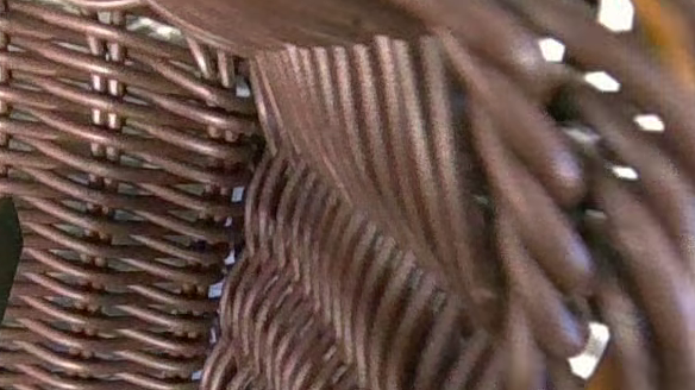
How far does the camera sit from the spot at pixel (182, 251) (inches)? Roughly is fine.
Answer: Estimated at 6 in.
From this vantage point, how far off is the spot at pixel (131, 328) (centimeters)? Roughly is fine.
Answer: It's about 16 cm away.
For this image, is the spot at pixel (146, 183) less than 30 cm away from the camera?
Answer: Yes.
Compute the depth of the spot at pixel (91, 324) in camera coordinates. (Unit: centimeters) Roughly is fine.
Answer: Its depth is about 16 cm.
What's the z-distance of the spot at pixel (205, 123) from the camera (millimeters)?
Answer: The spot at pixel (205, 123) sits about 144 mm away.
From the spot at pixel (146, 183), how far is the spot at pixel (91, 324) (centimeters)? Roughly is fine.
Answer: That's roughly 3 cm.
